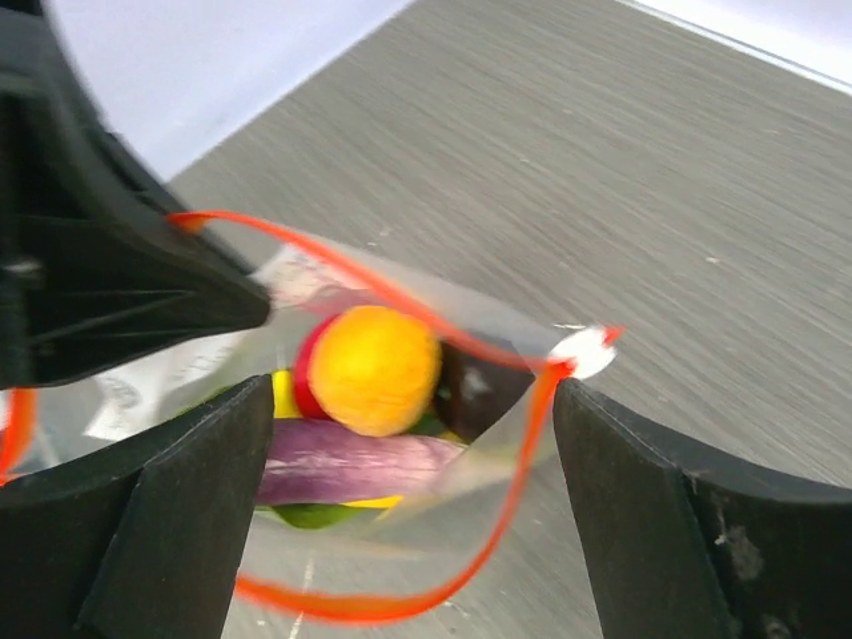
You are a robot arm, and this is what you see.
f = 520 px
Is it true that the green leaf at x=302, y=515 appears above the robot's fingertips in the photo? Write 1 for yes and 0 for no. 0
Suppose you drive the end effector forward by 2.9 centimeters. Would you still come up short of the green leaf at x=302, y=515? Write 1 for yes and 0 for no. 0
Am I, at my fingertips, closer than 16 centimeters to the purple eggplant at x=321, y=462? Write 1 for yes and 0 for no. 1
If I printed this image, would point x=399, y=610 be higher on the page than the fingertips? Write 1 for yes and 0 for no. 0
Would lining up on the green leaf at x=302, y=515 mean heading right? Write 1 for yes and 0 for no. 0
